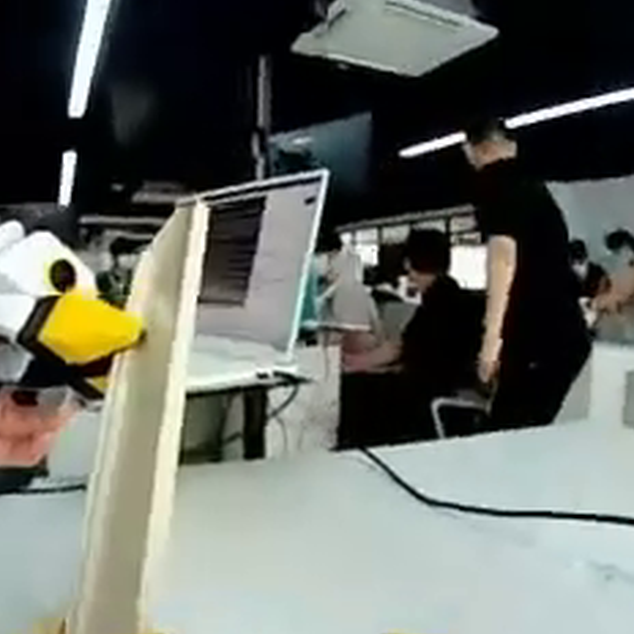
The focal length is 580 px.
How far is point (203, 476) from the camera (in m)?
0.642
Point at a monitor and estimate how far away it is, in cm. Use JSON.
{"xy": [263, 225], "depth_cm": 73.8}
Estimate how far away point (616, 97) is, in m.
3.090
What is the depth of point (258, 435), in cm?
85.3
